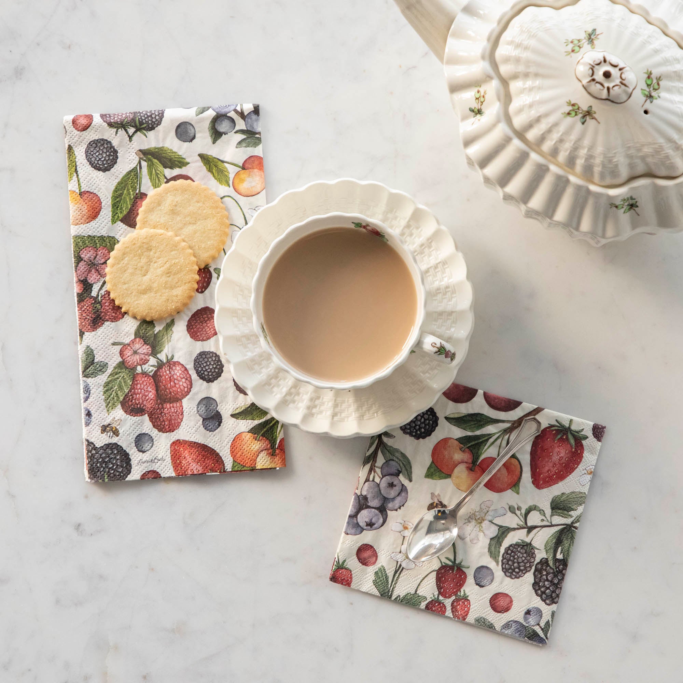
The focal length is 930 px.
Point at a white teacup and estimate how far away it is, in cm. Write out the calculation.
Location: (414, 270)
Opposite edges: (269, 250), (451, 360)
Size in pixels = sqrt((451 - 269)**2 + (360 - 250)**2) = 213 px
Actual size ~ 10.4 cm
Distance = focal length * actual size / size in pixels = 930 * 10.4 / 213 = 45.4 cm
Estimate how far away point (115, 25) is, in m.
0.527
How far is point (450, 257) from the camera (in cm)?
47.9
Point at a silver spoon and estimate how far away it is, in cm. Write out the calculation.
Location: (446, 518)
Opposite edges: (411, 558), (537, 420)
Size in pixels = sqrt((537 - 411)**2 + (558 - 420)**2) = 187 px
Actual size ~ 10.2 cm
Distance = focal length * actual size / size in pixels = 930 * 10.2 / 187 = 50.7 cm
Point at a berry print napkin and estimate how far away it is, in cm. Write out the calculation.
Location: (179, 353)
Opposite edges: (154, 110), (168, 476)
Size in pixels = sqrt((168 - 154)**2 + (476 - 110)**2) = 366 px
Actual size ~ 20.3 cm
Distance = focal length * actual size / size in pixels = 930 * 20.3 / 366 = 51.6 cm
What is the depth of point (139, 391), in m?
0.516
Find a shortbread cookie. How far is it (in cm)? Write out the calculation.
Location: (188, 216)
Opposite edges: (149, 194), (226, 239)
Size in pixels = sqrt((226 - 149)**2 + (239 - 194)**2) = 89 px
Actual size ~ 5.0 cm
Distance = focal length * actual size / size in pixels = 930 * 5.0 / 89 = 52.2 cm
